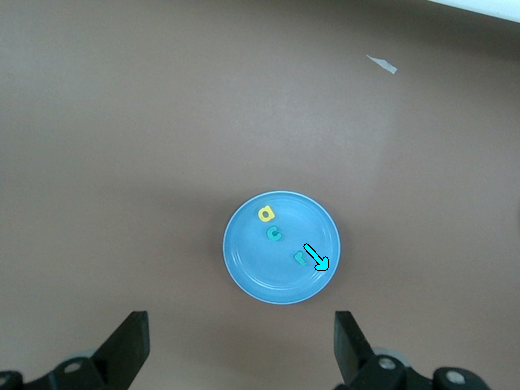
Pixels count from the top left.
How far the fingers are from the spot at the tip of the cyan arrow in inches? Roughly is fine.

16

